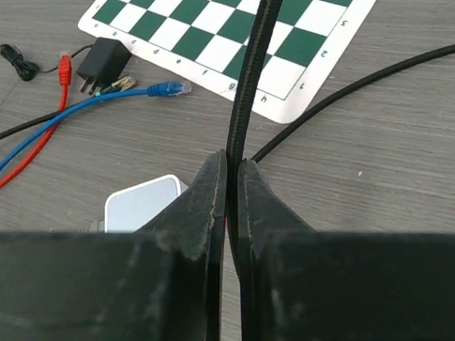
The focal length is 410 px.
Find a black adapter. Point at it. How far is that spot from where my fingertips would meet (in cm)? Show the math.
Where the fingertips would meet: at (233, 167), depth ≈ 14.9 cm
Black adapter: at (102, 66), depth ≈ 42.0 cm
Forward = object depth − fingertip depth = 42.0 − 14.9 = 27.1 cm
Right of the fingertips ≈ -14.1 cm
Down from the fingertips ≈ -7.4 cm
Total distance = √(forward² + right² + down²) = √(27.1² + (-14.1)² + (-7.4)²) = 31.4 cm
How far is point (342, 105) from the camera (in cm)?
33.2
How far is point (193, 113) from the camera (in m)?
0.38
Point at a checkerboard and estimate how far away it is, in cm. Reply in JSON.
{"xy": [176, 7], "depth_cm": 46.1}
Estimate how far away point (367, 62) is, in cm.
34.4
